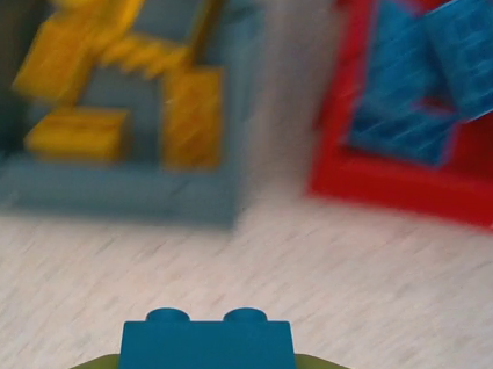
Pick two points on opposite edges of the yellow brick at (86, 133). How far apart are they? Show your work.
Real size ≈ 5.2 cm
Edge pixels: (32, 130), (123, 136)
Size in the image = √((123 - 32)² + (136 - 130)²) = 91 px
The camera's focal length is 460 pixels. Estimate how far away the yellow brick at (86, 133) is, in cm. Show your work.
Depth = focal length × real size / size in the image = 460 × 5.2 / 91 = 26.3 cm
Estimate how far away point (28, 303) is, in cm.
27.2
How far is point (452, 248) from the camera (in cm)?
26.9
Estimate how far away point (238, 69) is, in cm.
18.1
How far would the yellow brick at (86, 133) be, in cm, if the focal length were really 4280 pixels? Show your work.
Depth = focal length × real size / size in the image = 4280 × 5.2 / 91 = 244.6 cm
